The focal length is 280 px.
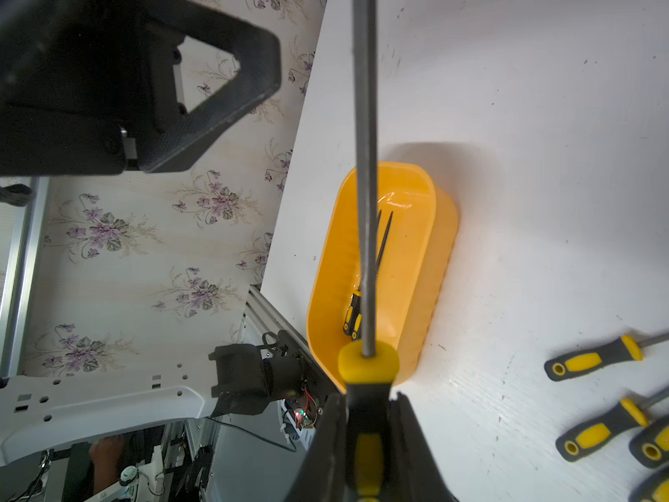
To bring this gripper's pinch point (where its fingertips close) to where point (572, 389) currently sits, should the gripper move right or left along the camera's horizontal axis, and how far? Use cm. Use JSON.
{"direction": "right", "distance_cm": 17.6}

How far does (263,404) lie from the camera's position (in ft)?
1.38

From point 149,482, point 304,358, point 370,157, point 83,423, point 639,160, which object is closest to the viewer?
point 370,157

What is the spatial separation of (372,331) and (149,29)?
136 millimetres

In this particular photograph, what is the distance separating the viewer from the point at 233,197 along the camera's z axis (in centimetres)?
67.4

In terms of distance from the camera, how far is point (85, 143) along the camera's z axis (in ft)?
0.39

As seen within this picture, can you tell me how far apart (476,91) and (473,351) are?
0.865 ft

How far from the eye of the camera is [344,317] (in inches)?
16.39

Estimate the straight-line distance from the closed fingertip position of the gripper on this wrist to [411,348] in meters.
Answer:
0.21

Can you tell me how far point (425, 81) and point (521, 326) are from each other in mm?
306

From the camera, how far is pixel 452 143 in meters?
0.32

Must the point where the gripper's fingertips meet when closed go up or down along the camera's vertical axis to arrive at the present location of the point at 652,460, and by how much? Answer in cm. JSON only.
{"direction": "down", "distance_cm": 7.2}

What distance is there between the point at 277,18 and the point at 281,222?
1.375 ft

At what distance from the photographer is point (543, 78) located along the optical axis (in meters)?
0.25

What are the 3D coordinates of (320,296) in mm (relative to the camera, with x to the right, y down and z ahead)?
(-16, 59, 395)

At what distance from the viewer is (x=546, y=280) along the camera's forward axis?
8.90 inches

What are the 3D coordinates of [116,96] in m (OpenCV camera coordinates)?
(-0.088, -0.059, 0.124)

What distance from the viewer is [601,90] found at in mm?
211

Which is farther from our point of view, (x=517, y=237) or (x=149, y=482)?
(x=149, y=482)

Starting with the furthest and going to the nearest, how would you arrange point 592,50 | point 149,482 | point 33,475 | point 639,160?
point 149,482 > point 33,475 > point 592,50 > point 639,160

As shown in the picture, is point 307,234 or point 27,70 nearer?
point 27,70

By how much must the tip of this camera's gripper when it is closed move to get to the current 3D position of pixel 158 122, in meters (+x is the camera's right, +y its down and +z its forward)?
(-0.083, -0.100, 0.030)

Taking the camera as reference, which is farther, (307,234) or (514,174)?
(307,234)

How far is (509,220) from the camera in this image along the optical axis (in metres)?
0.26

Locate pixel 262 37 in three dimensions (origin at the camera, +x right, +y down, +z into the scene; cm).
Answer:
(-2.3, -6.6, 9.6)

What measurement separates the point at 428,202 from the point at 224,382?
1.134 ft

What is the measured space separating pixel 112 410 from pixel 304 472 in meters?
0.39
